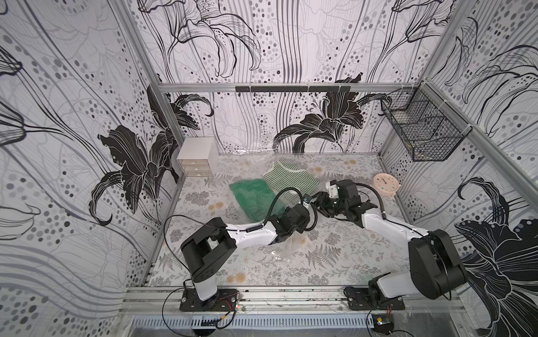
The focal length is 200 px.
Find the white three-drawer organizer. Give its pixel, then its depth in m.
(197, 156), 1.025 m
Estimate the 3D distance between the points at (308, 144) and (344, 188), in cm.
57.5
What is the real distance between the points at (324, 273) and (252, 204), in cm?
42.7
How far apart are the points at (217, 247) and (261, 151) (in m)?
0.854
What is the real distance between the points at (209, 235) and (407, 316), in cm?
73.9
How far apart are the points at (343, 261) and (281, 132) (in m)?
0.717
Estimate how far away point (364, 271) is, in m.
0.815
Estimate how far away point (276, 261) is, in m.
0.843
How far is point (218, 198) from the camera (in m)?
1.038
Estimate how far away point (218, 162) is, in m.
1.192
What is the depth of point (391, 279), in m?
0.590
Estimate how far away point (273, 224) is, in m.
0.633
